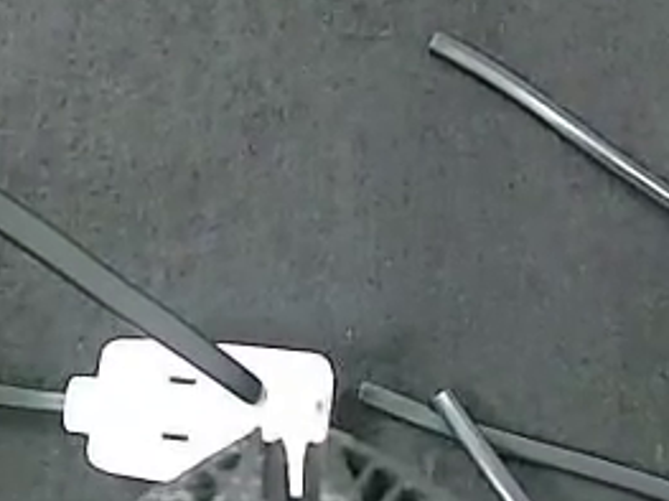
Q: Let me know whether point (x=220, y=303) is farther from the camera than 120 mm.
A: yes
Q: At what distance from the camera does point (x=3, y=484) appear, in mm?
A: 254
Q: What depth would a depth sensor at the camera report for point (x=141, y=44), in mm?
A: 278
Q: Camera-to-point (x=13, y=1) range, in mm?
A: 280
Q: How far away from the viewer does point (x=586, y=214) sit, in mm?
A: 266
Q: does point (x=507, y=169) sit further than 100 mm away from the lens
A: yes
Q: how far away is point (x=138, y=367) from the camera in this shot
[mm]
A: 245
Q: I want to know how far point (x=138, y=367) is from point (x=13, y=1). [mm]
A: 97
